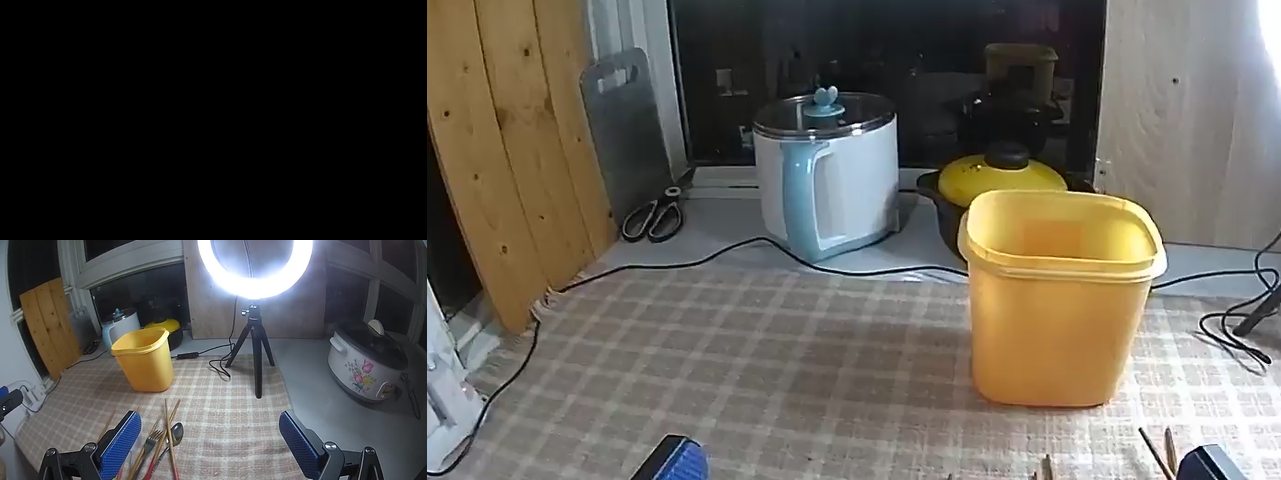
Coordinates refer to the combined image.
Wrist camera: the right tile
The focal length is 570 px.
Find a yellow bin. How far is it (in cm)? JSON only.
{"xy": [1059, 297], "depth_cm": 37.2}
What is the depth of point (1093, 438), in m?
0.412
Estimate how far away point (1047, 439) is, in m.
0.412
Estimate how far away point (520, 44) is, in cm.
45.4
